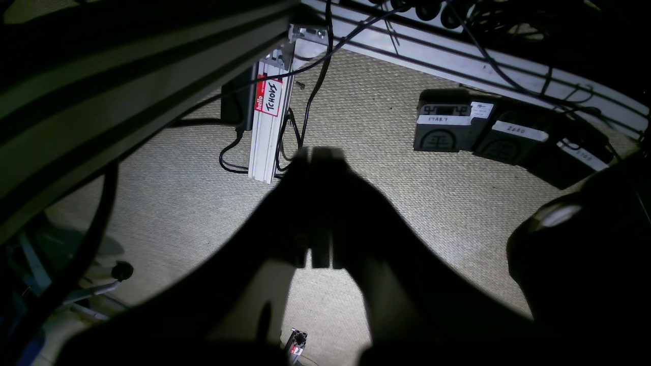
Give me the depth of the aluminium table leg at [267, 127]. Give it in mm. Use a full sentence.
Answer: The camera is separated from the aluminium table leg at [267, 127] by 555 millimetres.
Give me the depth of the spot at [512, 152]. Give it in mm. Use a full sentence.
Answer: The camera is separated from the spot at [512, 152] by 511 millimetres.
Give me the depth of the spot at [620, 98]. Give it in mm. Use a full sentence.
Answer: The camera is separated from the spot at [620, 98] by 415 millimetres.
Give me the depth of the spot at [474, 38]. Give it in mm. Use a full sentence.
Answer: The camera is separated from the spot at [474, 38] by 396 millimetres.
Give me the depth of the spot at [258, 116]. Give it in mm. Use a full sentence.
Answer: The camera is separated from the spot at [258, 116] by 543 millimetres.
